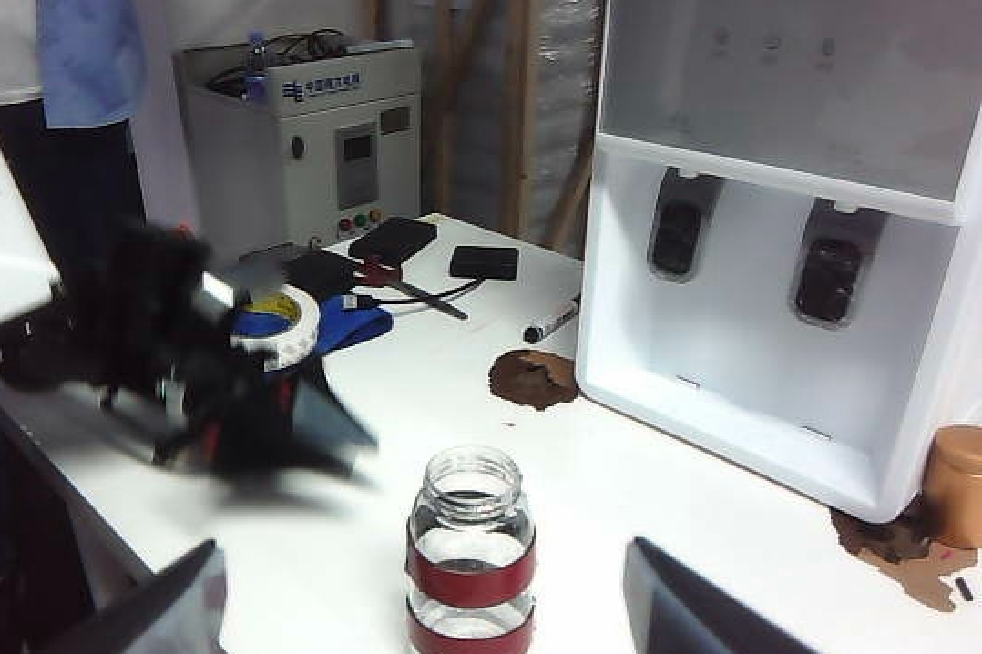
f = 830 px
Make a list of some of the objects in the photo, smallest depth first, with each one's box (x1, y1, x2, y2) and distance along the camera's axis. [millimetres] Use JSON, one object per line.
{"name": "roll of tape", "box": [230, 284, 321, 372], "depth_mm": 724}
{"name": "blue cloth", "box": [233, 295, 394, 355], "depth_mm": 779}
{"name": "black marker", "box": [523, 293, 581, 344], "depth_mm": 825}
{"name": "black power adapter", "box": [450, 246, 519, 281], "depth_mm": 933}
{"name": "plastic water bottle", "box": [244, 31, 268, 104], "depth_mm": 1959}

